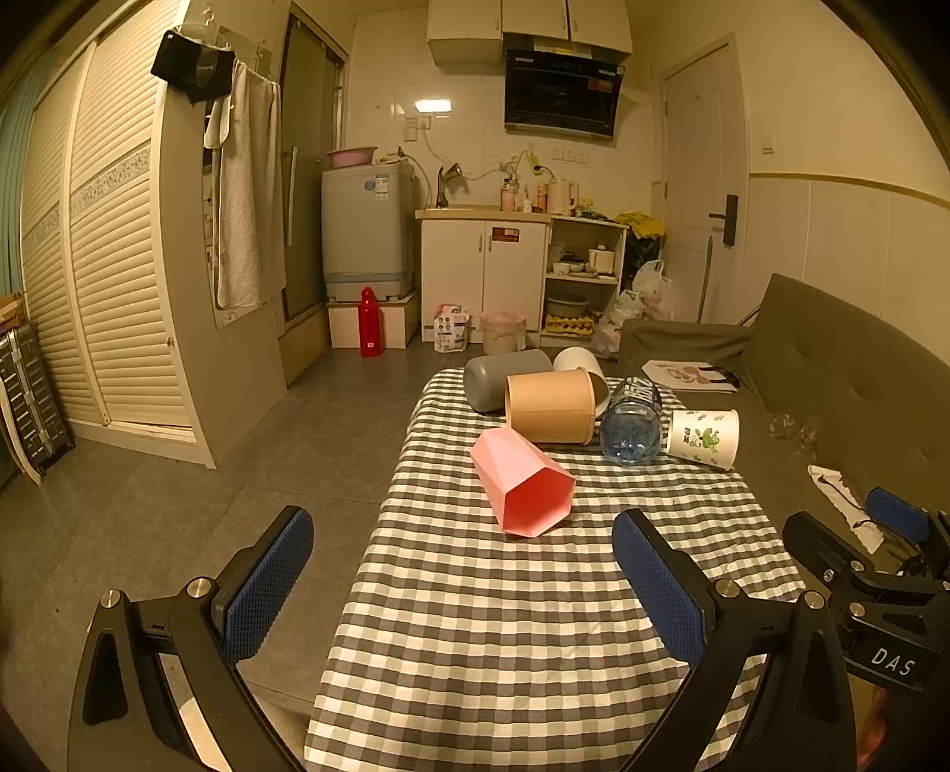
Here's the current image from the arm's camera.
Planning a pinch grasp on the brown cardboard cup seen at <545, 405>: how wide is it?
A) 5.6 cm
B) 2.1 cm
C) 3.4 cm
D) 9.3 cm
D) 9.3 cm
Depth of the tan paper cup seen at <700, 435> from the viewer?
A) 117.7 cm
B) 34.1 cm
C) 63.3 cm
B) 34.1 cm
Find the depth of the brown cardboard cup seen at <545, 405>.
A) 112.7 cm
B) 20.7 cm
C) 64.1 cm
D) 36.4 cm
D) 36.4 cm
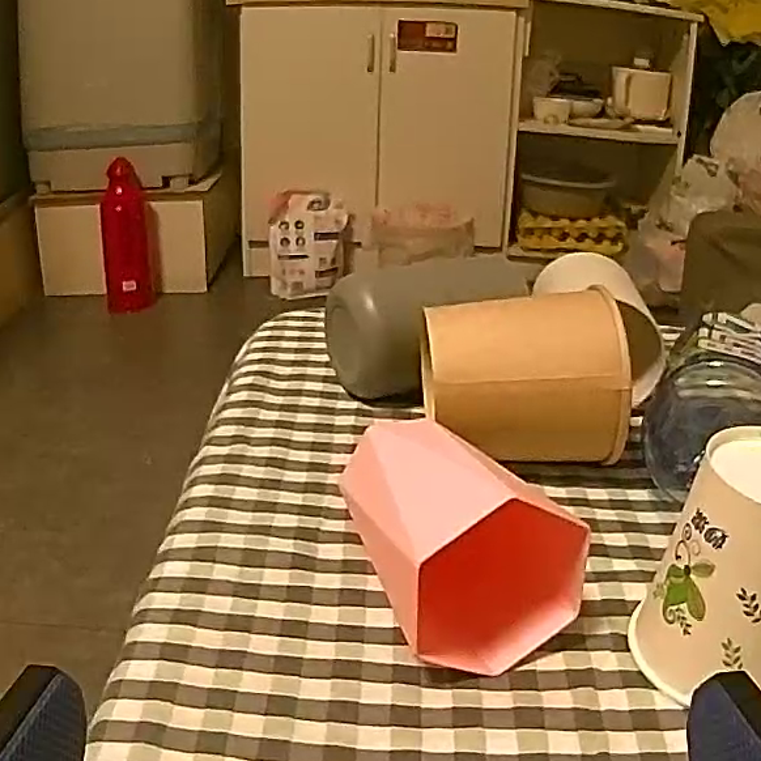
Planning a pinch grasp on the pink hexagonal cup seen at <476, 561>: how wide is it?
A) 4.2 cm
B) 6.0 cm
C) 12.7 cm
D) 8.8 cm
B) 6.0 cm
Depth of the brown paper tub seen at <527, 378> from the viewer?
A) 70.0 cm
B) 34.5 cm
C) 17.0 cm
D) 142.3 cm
B) 34.5 cm
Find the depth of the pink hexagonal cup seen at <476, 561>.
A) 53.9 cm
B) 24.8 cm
B) 24.8 cm
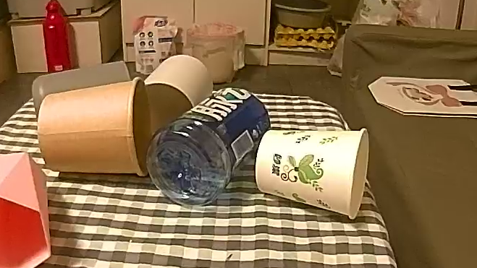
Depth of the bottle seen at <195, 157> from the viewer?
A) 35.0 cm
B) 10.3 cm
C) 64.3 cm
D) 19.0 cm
A) 35.0 cm
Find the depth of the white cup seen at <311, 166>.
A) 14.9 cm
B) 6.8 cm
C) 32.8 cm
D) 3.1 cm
C) 32.8 cm
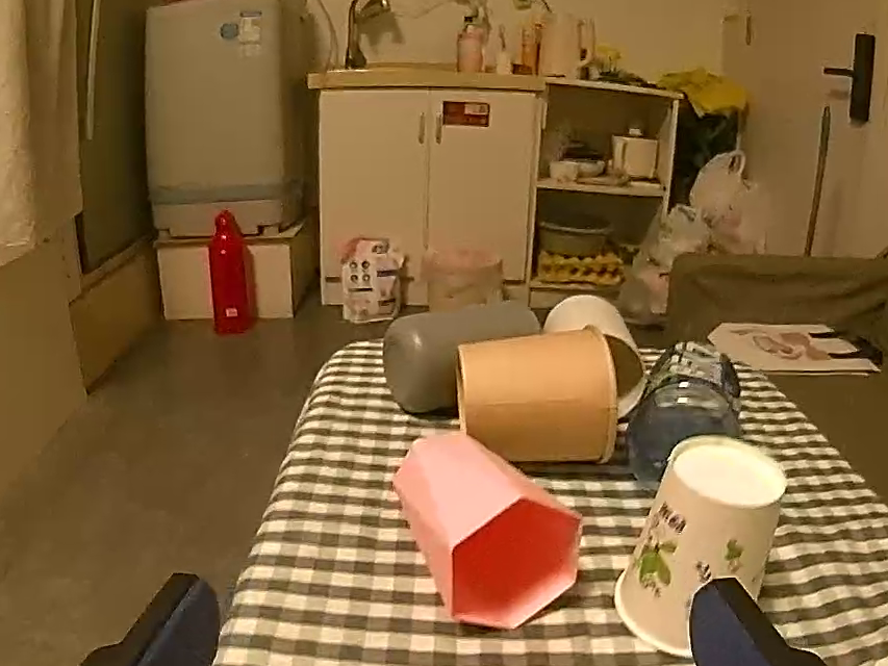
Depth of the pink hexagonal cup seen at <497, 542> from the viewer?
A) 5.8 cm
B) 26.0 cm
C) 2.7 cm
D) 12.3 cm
B) 26.0 cm
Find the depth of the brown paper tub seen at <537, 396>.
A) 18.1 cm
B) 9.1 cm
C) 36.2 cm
C) 36.2 cm
